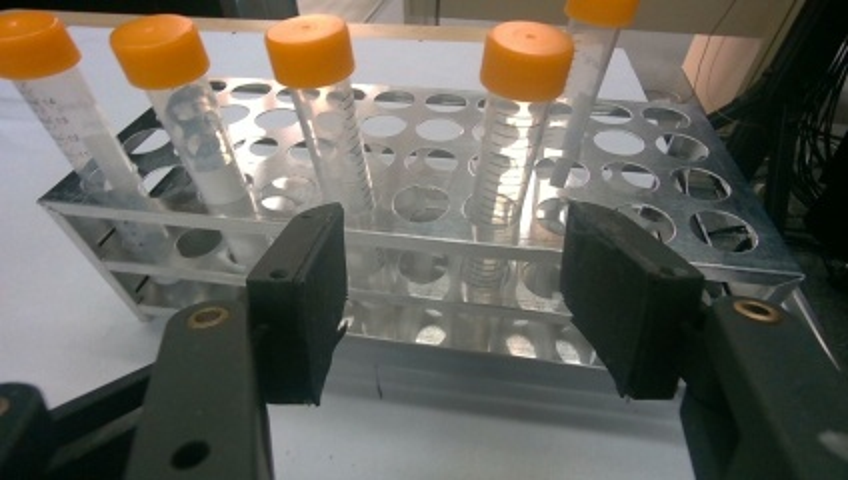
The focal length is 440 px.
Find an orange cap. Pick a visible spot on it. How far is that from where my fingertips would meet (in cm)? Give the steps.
Where the fingertips would meet: pixel (458, 265), depth: about 11.2 cm
Orange cap: pixel (157, 45), depth: about 10.5 cm
Forward = object depth - fingertip depth = 10.5 - 11.2 = -0.7 cm
Right of the fingertips: about -7.4 cm
Down from the fingertips: about -5.4 cm
Straight-line distance = sqrt(forward^2 + right^2 + down^2) = sqrt((-0.7)^2 + (-7.4)^2 + (-5.4)^2) = 9.2 cm
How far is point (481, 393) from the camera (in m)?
0.17
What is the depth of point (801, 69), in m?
1.06
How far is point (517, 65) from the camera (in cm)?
9.7
